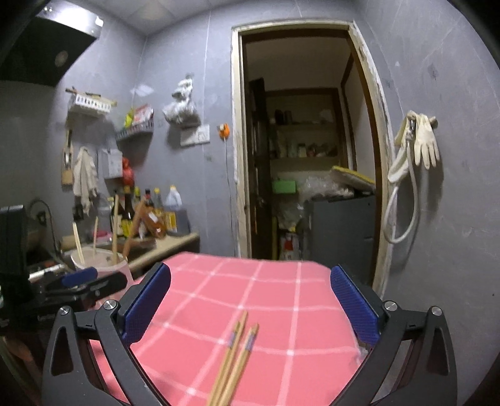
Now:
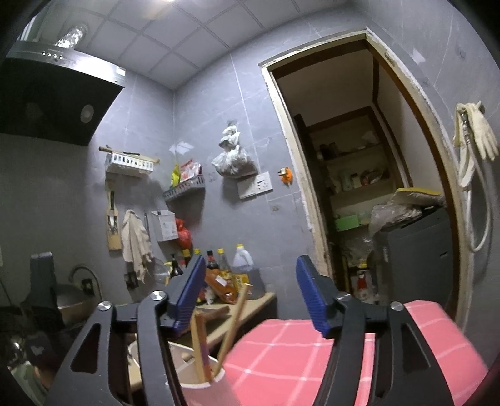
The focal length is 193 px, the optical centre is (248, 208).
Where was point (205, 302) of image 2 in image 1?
[138, 236]
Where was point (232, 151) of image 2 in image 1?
[182, 102]
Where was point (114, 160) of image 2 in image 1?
[77, 101]
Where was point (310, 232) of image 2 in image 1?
[235, 185]
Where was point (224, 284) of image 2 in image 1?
[155, 220]
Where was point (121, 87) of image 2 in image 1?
[95, 38]
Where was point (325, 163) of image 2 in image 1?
[276, 128]
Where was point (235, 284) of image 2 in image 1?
[165, 221]
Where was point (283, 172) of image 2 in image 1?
[221, 127]
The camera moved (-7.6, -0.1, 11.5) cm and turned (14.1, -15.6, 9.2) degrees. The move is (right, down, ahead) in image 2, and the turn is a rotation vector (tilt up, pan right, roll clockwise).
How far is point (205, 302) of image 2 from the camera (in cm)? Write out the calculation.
Same point in image 1: (138, 236)
Lens distortion: too large to triangulate
Depth ~ 81.5 cm
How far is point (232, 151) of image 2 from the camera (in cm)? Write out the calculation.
Same point in image 1: (182, 102)
Lens distortion: too large to triangulate
Depth ~ 88.1 cm
